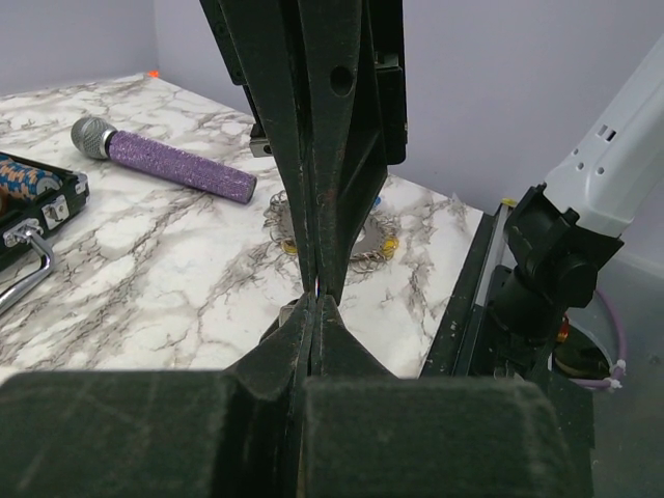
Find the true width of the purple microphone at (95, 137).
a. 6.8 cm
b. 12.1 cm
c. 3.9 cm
c. 3.9 cm
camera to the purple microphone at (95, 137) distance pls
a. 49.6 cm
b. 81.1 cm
a. 49.6 cm
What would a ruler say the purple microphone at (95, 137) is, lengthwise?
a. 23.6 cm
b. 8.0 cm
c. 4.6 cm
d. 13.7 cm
a. 23.6 cm
